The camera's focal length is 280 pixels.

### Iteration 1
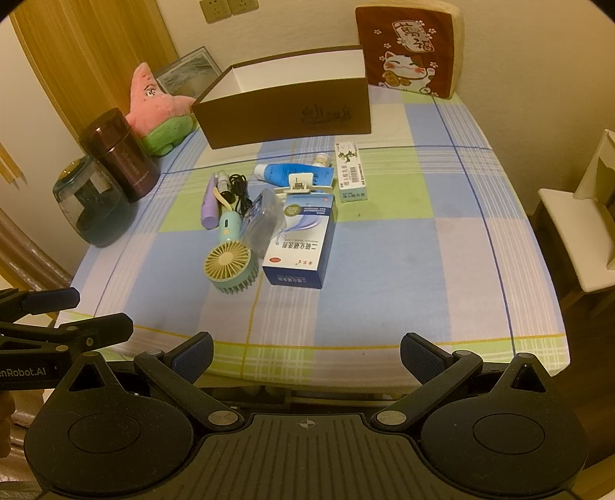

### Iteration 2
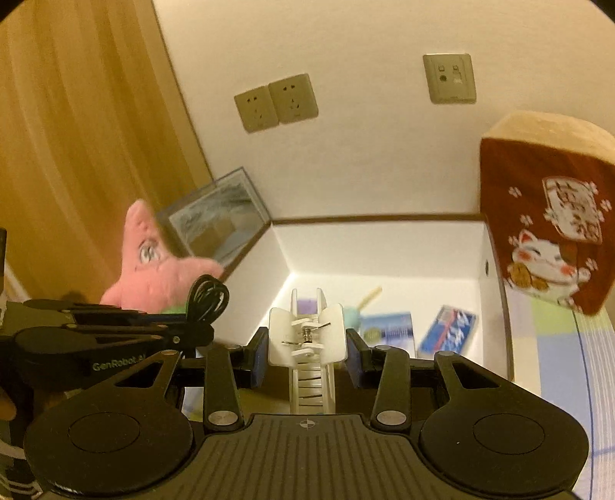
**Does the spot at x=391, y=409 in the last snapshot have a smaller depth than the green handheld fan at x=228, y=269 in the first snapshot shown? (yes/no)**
Yes


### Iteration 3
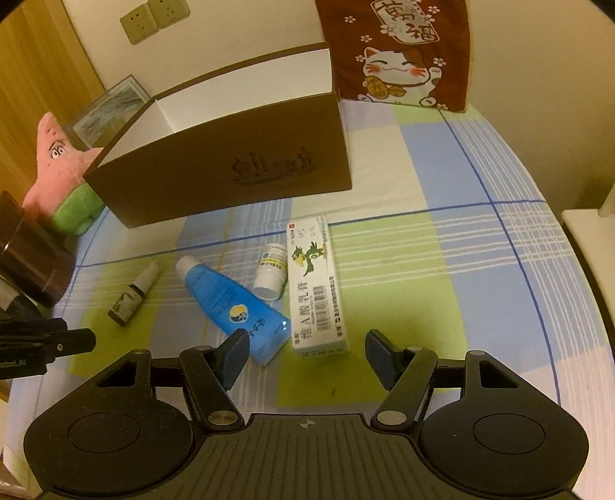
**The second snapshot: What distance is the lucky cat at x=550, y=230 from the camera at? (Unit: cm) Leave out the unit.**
26.7


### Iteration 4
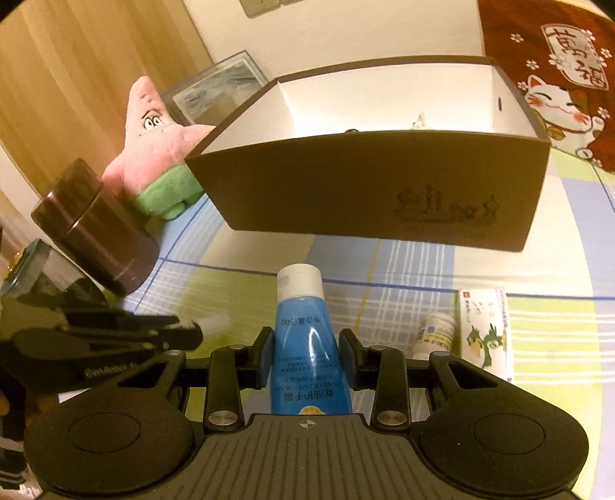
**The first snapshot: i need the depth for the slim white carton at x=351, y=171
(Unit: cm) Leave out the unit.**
40.6


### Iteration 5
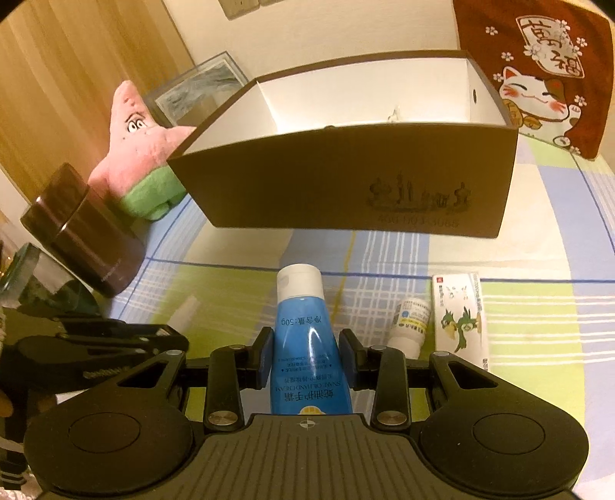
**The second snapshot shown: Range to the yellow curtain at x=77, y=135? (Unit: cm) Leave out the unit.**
33.3

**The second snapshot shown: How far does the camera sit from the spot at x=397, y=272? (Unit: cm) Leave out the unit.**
44.2

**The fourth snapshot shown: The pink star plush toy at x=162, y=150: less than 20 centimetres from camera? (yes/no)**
No

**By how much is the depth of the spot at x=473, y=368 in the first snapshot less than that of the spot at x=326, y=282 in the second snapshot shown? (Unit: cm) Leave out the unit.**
41.5

